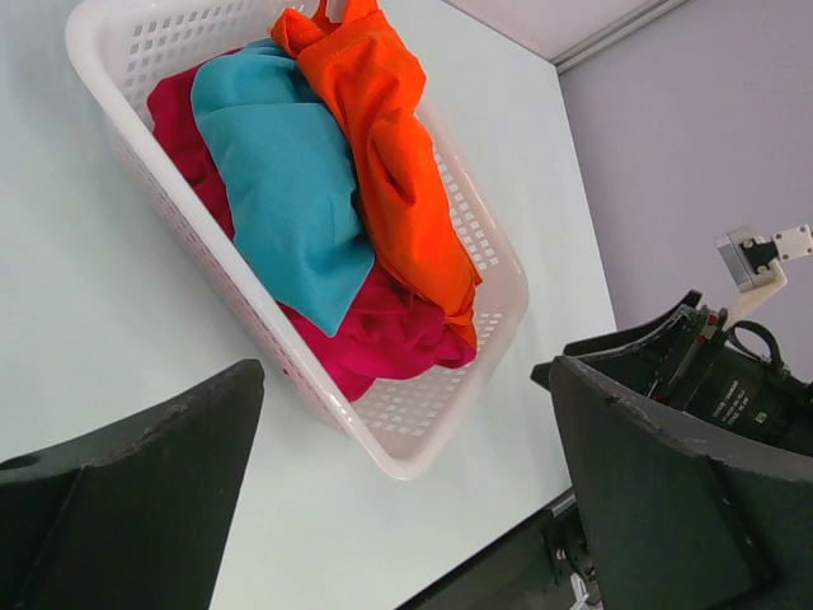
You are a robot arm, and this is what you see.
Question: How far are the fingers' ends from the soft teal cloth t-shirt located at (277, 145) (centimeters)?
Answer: Close to 20.7 centimeters.

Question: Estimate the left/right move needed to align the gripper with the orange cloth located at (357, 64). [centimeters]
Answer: Looks like 3.3 centimeters left.

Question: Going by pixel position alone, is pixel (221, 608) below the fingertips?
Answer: Yes.

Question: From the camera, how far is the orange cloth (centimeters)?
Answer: The depth is 32.8 centimeters.

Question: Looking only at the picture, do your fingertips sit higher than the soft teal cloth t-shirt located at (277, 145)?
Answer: No.

